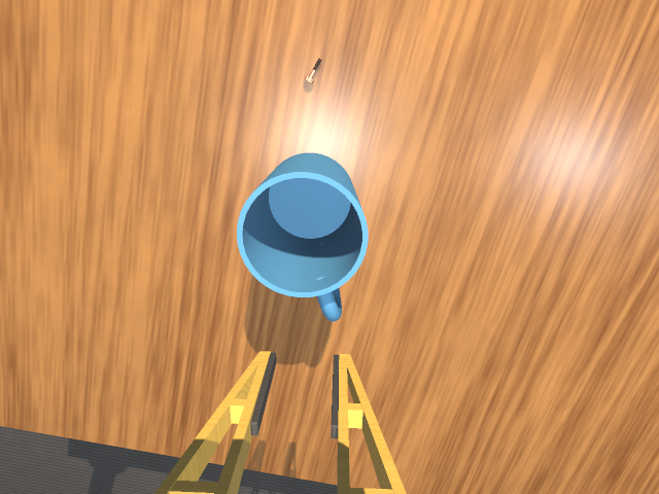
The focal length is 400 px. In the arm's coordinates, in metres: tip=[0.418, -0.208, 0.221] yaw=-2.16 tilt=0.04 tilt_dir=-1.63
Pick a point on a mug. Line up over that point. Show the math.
Mug: pixel (304, 231)
Spot straight below the gripper: (316, 220)
Gap right in the image ≈ -0.010 m
Gap up in the image ≈ -0.008 m
Image right, in the arm's axes = (cos(yaw), sin(yaw)) = (cos(-2.16), sin(-2.16)) = (-0.556, -0.831)
Image up, in the arm's axes = (-sin(yaw), cos(yaw)) = (0.831, -0.556)
Move = gap right × image right + gap up × image up = -0.010 × (-0.556, -0.831) + (-0.008) × (0.831, -0.556) = (-0.001, 0.013) m
Goal = tip + move = (0.418, -0.208) + (-0.001, 0.013) = (0.417, -0.195) m
Length of the move = √((-0.001)² + 0.013²) = 0.013 m
Already lined up (within 0.02 m)? 0.013 < 0.02, so yes
